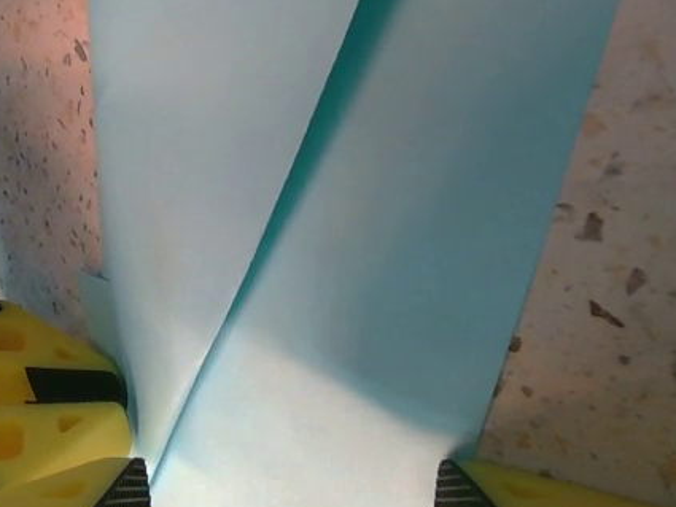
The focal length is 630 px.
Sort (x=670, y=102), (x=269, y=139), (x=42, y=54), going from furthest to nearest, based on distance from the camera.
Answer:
(x=42, y=54) > (x=269, y=139) > (x=670, y=102)

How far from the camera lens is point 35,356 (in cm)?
14.1

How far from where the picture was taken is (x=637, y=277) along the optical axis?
7.0 centimetres

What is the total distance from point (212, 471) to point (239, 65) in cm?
8.8

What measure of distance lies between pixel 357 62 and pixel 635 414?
0.182 ft

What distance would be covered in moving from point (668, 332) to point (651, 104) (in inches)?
0.96

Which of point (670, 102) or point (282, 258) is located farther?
point (282, 258)

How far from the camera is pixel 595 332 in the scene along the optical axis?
75 mm

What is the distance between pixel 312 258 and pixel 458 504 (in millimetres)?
41

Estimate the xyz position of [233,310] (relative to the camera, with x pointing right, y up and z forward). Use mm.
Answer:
(-20, -11, 116)

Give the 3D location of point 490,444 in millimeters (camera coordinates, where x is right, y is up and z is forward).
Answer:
(21, -26, 88)

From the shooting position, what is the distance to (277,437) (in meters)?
0.118

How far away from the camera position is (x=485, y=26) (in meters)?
0.072

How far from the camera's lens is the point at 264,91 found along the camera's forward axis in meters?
0.096

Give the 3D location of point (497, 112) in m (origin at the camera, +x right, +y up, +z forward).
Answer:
(0.018, 0.017, 0.075)

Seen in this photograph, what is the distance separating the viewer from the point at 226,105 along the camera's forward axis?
0.102 metres

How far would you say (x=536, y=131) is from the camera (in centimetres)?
7.2

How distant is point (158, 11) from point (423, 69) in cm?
5.4

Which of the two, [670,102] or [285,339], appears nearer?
[670,102]

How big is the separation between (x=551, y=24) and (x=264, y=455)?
0.303 ft

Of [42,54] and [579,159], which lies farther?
[42,54]

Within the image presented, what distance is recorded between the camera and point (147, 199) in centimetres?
12.4

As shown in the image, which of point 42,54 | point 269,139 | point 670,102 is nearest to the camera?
point 670,102
